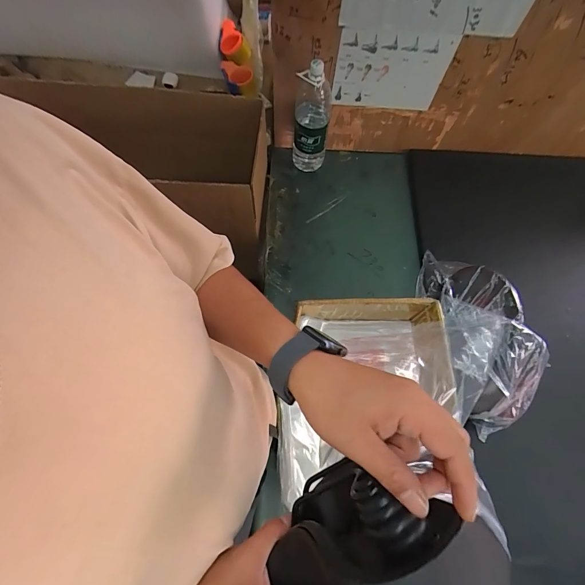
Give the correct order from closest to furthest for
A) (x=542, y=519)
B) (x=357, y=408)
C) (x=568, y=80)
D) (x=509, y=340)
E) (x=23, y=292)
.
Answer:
1. (x=23, y=292)
2. (x=357, y=408)
3. (x=509, y=340)
4. (x=542, y=519)
5. (x=568, y=80)

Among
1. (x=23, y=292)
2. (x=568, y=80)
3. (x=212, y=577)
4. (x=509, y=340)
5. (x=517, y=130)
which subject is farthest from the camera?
(x=517, y=130)

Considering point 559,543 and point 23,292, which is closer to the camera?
point 23,292

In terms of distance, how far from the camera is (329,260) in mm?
950

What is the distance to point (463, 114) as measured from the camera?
0.93 metres

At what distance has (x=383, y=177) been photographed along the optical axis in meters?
1.08

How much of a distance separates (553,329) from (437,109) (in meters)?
0.68

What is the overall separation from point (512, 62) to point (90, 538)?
110.6 cm

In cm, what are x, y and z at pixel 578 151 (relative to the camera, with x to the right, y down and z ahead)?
(90.3, -44.3, 103.9)

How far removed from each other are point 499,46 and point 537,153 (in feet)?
1.46

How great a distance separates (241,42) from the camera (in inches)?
42.61

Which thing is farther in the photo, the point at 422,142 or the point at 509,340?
the point at 422,142

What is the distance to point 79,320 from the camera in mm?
189

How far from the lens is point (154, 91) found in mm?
997

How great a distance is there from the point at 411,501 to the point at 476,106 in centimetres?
102.1

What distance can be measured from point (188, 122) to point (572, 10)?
97.2 cm

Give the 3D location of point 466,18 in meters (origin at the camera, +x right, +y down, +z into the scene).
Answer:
(0.363, -0.572, 0.688)

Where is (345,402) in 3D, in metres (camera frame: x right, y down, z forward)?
(0.040, 0.084, 0.250)

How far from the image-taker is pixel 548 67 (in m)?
0.80

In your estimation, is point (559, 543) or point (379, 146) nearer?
point (559, 543)

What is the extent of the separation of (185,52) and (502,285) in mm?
1125

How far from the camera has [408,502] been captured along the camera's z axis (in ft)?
0.78

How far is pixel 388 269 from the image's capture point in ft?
3.10
